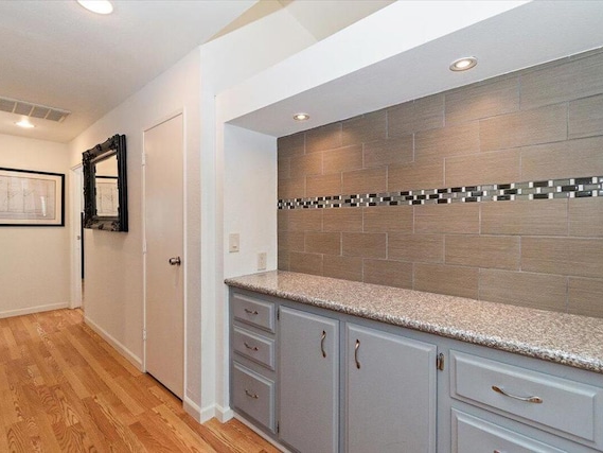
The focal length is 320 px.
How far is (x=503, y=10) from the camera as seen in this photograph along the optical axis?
3.35 ft

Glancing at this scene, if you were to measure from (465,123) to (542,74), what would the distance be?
1.09 feet

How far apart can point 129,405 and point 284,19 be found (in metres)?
3.04

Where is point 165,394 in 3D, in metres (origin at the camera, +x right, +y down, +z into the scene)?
(-1.02, 1.26, 2.39)

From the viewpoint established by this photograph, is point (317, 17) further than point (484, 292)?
Yes

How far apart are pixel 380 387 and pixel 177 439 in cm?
133

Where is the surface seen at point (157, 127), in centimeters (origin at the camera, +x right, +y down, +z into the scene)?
(-113, -77, 248)

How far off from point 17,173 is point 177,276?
11.7 ft

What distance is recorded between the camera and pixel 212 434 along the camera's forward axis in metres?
1.94

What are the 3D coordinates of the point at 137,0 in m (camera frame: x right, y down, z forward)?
(-0.85, -1.17, 1.63)

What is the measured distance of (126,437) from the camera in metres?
1.90

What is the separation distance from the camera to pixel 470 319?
1232mm

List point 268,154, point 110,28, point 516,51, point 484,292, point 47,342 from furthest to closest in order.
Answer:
point 47,342 > point 268,154 > point 110,28 > point 484,292 > point 516,51

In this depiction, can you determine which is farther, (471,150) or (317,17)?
(317,17)

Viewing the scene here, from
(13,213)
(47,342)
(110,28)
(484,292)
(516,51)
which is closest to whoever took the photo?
(516,51)

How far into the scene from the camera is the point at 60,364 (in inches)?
112

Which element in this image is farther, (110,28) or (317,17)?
(317,17)

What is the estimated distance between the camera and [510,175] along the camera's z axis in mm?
1442

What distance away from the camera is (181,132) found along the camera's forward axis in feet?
7.33

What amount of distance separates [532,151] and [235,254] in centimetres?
173

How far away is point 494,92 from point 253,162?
4.90 ft

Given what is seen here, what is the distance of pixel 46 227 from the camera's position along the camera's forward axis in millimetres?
4382

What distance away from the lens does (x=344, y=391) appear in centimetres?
150
